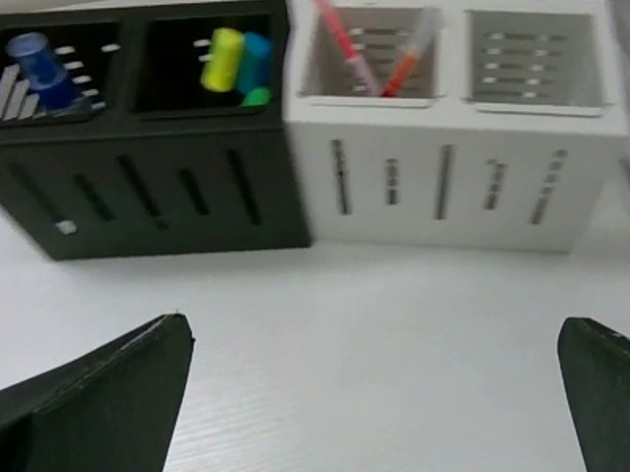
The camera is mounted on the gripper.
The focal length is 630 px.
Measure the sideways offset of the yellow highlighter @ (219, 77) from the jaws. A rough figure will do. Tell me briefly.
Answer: Probably 9 cm left.
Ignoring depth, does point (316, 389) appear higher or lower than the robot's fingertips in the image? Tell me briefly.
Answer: Point (316, 389) is lower in the image.
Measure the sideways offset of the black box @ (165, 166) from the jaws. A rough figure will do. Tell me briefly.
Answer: Probably 12 cm left.
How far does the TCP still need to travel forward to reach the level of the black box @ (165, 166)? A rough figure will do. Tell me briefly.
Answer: About 18 cm.
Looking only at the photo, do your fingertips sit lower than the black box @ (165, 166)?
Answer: Yes.
